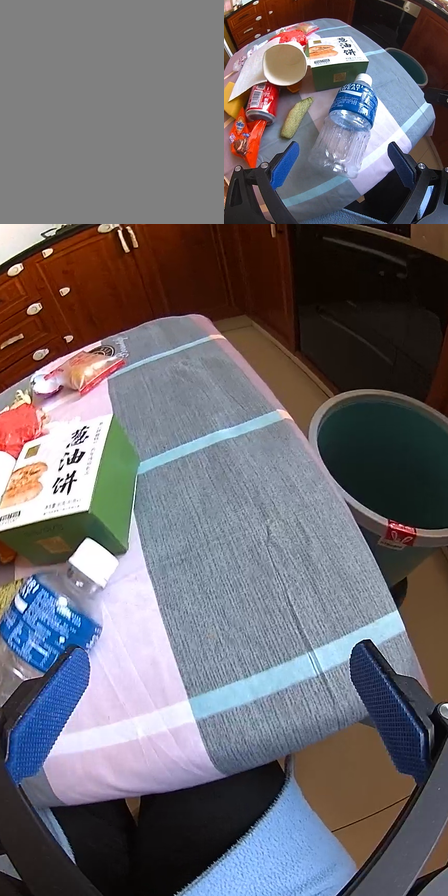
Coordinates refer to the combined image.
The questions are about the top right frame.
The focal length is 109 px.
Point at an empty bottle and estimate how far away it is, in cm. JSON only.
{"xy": [348, 127], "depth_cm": 12.0}
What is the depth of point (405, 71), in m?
0.262
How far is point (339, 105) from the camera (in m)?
0.132
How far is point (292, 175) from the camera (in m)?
0.137
